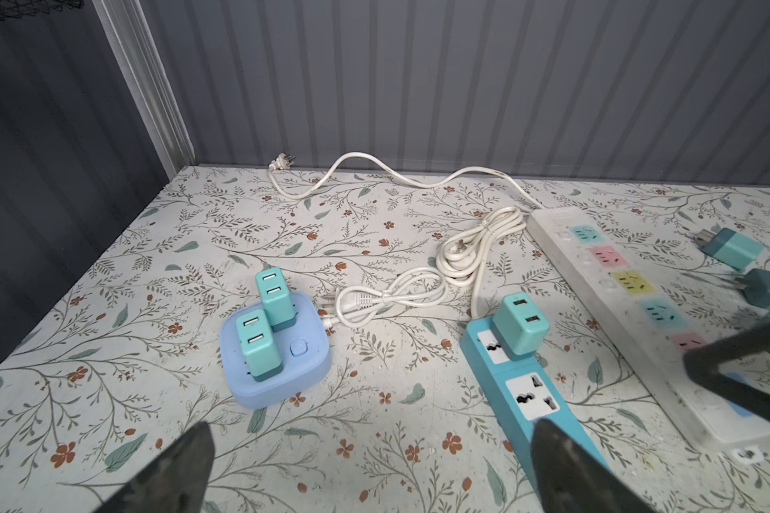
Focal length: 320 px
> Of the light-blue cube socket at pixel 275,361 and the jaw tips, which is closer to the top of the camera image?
the light-blue cube socket at pixel 275,361
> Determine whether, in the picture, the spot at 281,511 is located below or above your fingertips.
below
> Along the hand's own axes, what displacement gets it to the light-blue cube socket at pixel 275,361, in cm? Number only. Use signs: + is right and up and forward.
[-8.0, -11.1, 14.8]
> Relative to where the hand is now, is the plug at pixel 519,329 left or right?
right
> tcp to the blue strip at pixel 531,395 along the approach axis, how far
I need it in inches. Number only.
5.4
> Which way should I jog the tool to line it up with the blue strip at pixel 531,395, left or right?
right
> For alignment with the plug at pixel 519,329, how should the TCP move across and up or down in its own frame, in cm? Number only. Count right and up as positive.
[13.1, -9.0]
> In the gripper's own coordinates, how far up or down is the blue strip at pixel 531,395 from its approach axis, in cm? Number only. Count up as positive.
-14.0
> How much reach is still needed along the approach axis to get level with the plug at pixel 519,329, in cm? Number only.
15.9
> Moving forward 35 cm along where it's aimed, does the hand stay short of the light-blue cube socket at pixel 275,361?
nope
